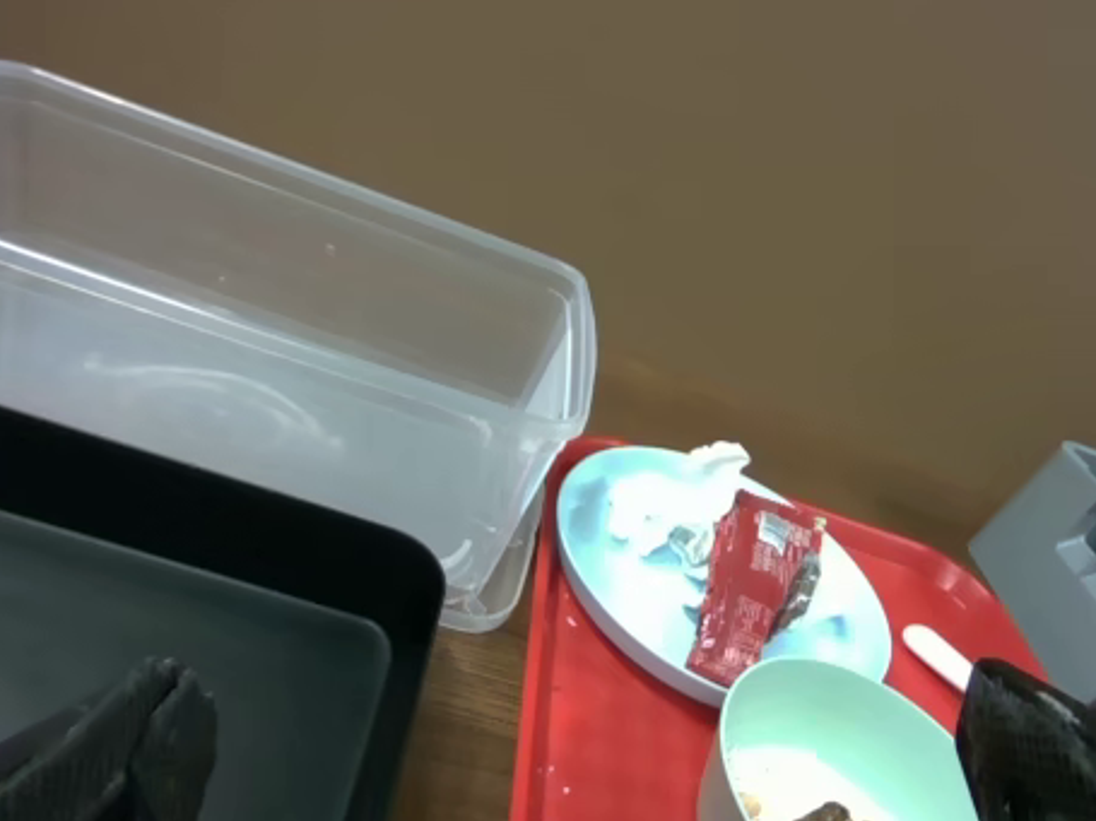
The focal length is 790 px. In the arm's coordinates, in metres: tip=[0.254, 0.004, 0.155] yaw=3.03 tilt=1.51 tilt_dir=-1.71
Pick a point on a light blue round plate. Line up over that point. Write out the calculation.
Light blue round plate: at (637, 591)
Spot straight below the gripper: below the picture
Gap right in the picture ≈ 0.091 m
Gap up in the picture ≈ 0.227 m
Picture right, in the arm's axes = (cos(yaw), sin(yaw)) = (cos(3.03), sin(3.03)) = (-0.994, 0.111)
Picture up, in the arm's axes = (-sin(yaw), cos(yaw)) = (-0.111, -0.994)
Move = gap right × picture right + gap up × picture up = 0.091 × (-0.994, 0.111) + 0.227 × (-0.111, -0.994) = (-0.116, -0.216) m
New position = tip + move = (0.254, 0.004) + (-0.116, -0.216) = (0.138, -0.212) m
Length of the move = √((-0.116)² + (-0.216)²) = 0.245 m
Lined up before the move (within 0.02 m)? 0.245 ≥ 0.02, so no
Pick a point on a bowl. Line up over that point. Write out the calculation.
Bowl: at (822, 737)
Spot straight below the gripper: below the picture
Gap right in the picture ≈ 0.162 m
Gap up in the picture ≈ 0.147 m
Picture right, in the arm's axes = (cos(yaw), sin(yaw)) = (cos(3.03), sin(3.03)) = (-0.994, 0.111)
Picture up, in the arm's axes = (-sin(yaw), cos(yaw)) = (-0.111, -0.994)
Move = gap right × picture right + gap up × picture up = 0.162 × (-0.994, 0.111) + 0.147 × (-0.111, -0.994) = (-0.177, -0.128) m
New position = tip + move = (0.254, 0.004) + (-0.177, -0.128) = (0.077, -0.124) m
Length of the move = √((-0.177)² + (-0.128)²) = 0.218 m
Lined up before the move (within 0.02 m)? 0.218 ≥ 0.02, so no
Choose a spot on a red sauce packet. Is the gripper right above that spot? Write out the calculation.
Red sauce packet: at (769, 530)
Spot straight below the gripper: below the picture
Gap right in the picture ≈ 0.151 m
Gap up in the picture ≈ 0.255 m
Picture right, in the arm's axes = (cos(yaw), sin(yaw)) = (cos(3.03), sin(3.03)) = (-0.994, 0.111)
Picture up, in the arm's axes = (-sin(yaw), cos(yaw)) = (-0.111, -0.994)
Move = gap right × picture right + gap up × picture up = 0.151 × (-0.994, 0.111) + 0.255 × (-0.111, -0.994) = (-0.178, -0.237) m
New position = tip + move = (0.254, 0.004) + (-0.178, -0.237) = (0.076, -0.233) m
Length of the move = √((-0.178)² + (-0.237)²) = 0.296 m
Lined up (within 0.02 m)? 0.296 ≥ 0.02, so no
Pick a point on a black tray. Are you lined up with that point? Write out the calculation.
Black tray: at (37, 554)
Spot straight below the gripper: below the picture
Gap right in the picture ≈ -0.145 m
Gap up in the picture ≈ 0.151 m
Picture right, in the arm's axes = (cos(yaw), sin(yaw)) = (cos(3.03), sin(3.03)) = (-0.994, 0.111)
Picture up, in the arm's axes = (-sin(yaw), cos(yaw)) = (-0.111, -0.994)
Move = gap right × picture right + gap up × picture up = -0.145 × (-0.994, 0.111) + 0.151 × (-0.111, -0.994) = (0.127, -0.166) m
New position = tip + move = (0.254, 0.004) + (0.127, -0.166) = (0.381, -0.162) m
Length of the move = √(0.127² + (-0.166)²) = 0.209 m
Lined up (within 0.02 m)? 0.209 ≥ 0.02, so no
